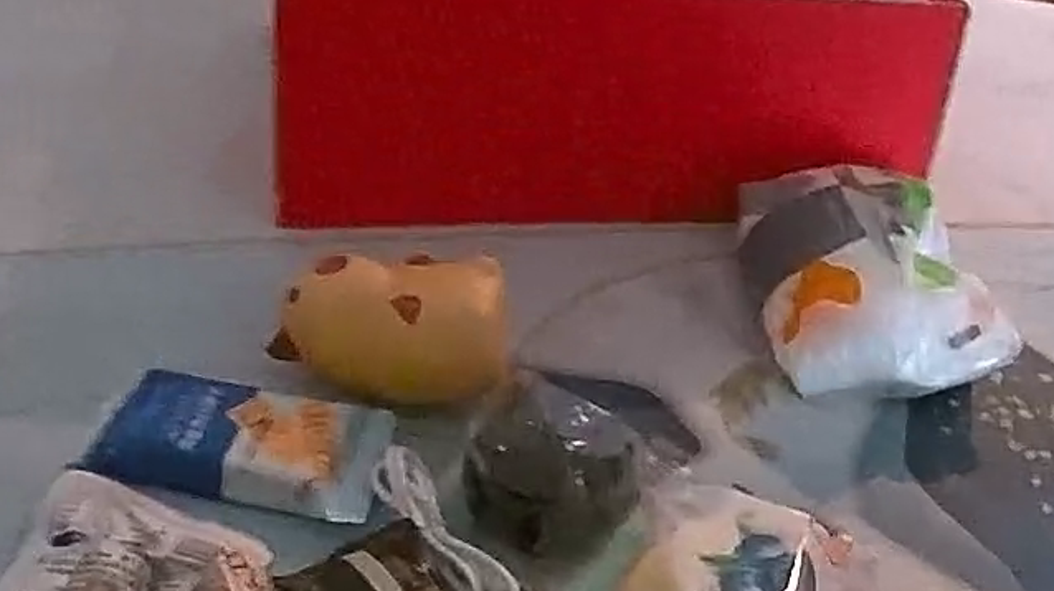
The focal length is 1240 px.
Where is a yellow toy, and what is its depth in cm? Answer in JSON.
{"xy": [389, 334], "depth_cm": 38.3}
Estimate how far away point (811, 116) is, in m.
0.48
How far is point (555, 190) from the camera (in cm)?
49.0
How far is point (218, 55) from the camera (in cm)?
61.4
